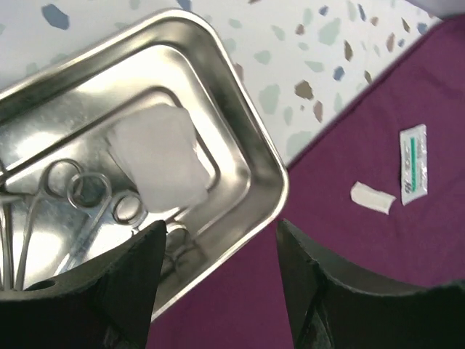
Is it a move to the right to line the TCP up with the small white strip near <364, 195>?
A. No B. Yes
B. Yes
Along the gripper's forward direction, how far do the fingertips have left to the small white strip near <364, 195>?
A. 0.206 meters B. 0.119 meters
B. 0.119 meters
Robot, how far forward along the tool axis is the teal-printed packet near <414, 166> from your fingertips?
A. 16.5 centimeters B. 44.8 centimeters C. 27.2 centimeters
A. 16.5 centimeters
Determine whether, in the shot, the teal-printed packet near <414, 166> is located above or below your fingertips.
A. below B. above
B. above
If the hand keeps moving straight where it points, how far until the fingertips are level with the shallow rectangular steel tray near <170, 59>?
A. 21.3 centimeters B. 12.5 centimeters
B. 12.5 centimeters
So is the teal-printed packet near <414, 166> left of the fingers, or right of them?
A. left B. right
B. right
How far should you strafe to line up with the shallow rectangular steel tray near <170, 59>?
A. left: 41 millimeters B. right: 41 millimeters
A. left: 41 millimeters
